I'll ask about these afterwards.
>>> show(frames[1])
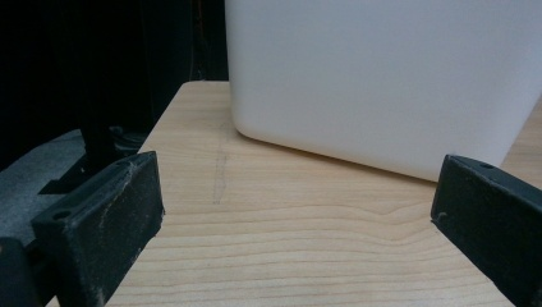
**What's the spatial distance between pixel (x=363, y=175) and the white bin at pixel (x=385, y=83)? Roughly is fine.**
The direct distance between pixel (x=363, y=175) and the white bin at pixel (x=385, y=83) works out to 82 millimeters.

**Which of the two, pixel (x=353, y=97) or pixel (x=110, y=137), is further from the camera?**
Between pixel (x=353, y=97) and pixel (x=110, y=137), the greater distance from the camera belongs to pixel (x=110, y=137).

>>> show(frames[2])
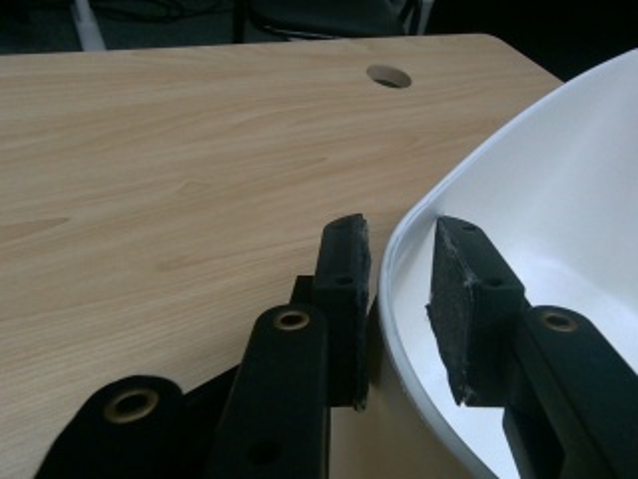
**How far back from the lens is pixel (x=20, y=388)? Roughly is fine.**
The distance between the lens and pixel (x=20, y=388) is 196 millimeters.

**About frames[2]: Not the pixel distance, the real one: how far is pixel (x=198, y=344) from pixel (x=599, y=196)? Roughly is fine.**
The 3D distance between pixel (x=198, y=344) and pixel (x=599, y=196) comes to 229 millimeters.

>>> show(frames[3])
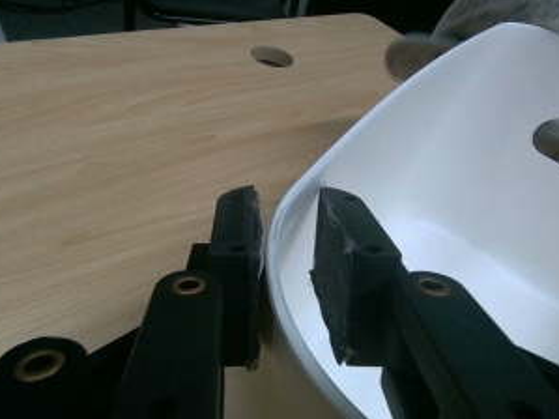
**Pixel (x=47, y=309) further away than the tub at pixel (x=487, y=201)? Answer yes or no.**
no

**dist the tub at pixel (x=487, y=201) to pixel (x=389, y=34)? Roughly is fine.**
The distance separating the tub at pixel (x=487, y=201) and pixel (x=389, y=34) is roughly 411 millimeters.

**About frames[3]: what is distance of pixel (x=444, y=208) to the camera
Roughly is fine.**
Looking through the camera, pixel (x=444, y=208) is about 272 millimeters away.

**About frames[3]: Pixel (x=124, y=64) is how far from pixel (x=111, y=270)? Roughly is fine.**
distance from pixel (x=111, y=270) to pixel (x=124, y=64) is roughly 236 millimeters

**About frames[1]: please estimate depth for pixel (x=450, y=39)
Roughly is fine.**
The camera sees pixel (x=450, y=39) at a depth of 170 millimeters.

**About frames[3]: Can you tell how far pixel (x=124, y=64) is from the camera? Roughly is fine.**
The estimated depth of pixel (x=124, y=64) from the camera is 377 millimeters.

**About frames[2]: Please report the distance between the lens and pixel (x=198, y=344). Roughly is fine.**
The range from the camera to pixel (x=198, y=344) is 220 millimeters.

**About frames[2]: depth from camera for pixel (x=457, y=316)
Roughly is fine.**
Pixel (x=457, y=316) appears at a camera distance of 83 millimeters.

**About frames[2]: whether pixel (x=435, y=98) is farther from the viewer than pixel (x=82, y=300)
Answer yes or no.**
yes

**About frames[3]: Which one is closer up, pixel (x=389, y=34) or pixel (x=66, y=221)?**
When pixel (x=389, y=34) and pixel (x=66, y=221) are compared by distance to the camera, the closer is pixel (x=66, y=221).

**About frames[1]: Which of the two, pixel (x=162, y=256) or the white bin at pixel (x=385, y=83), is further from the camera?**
Given pixel (x=162, y=256) and the white bin at pixel (x=385, y=83), the farther one from the lens is the white bin at pixel (x=385, y=83).

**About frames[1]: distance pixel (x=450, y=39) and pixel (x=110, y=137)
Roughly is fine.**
The actual distance between pixel (x=450, y=39) and pixel (x=110, y=137) is close to 1244 millimeters.

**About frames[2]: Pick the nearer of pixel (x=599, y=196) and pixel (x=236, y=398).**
The nearer to the camera, of pixel (x=599, y=196) and pixel (x=236, y=398), is pixel (x=236, y=398).

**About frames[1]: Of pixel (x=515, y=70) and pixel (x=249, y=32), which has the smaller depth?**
Looking at pixel (x=515, y=70) and pixel (x=249, y=32), the camera sits closer to pixel (x=515, y=70).

